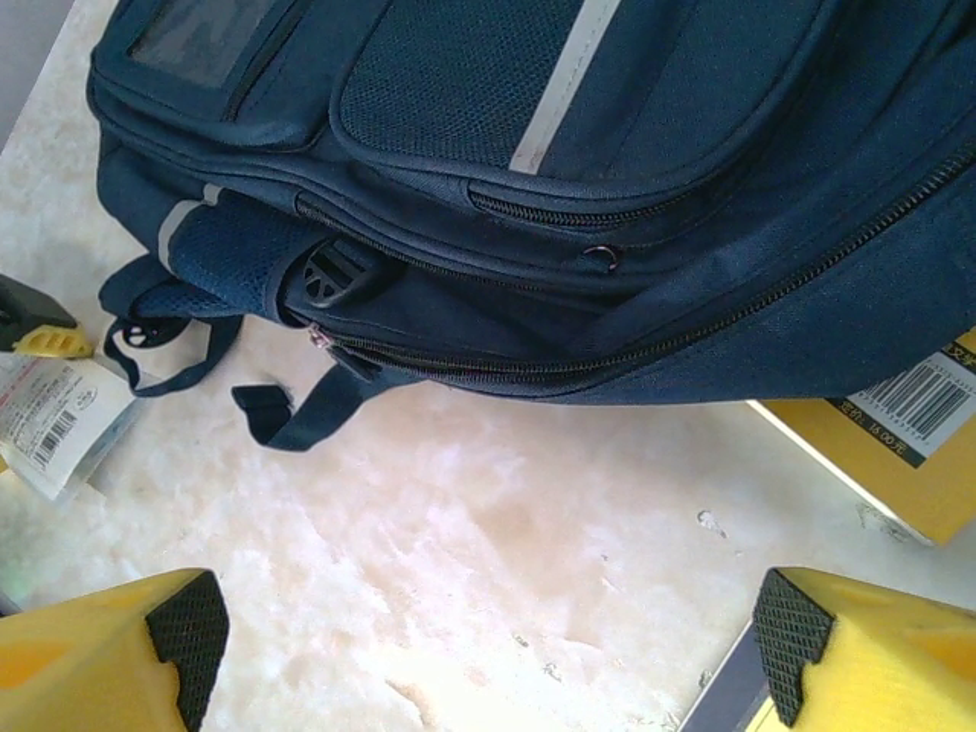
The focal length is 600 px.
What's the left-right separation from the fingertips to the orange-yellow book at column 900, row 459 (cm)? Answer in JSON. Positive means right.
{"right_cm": 12.9}

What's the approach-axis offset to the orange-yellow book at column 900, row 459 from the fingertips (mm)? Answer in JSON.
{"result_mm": 87}

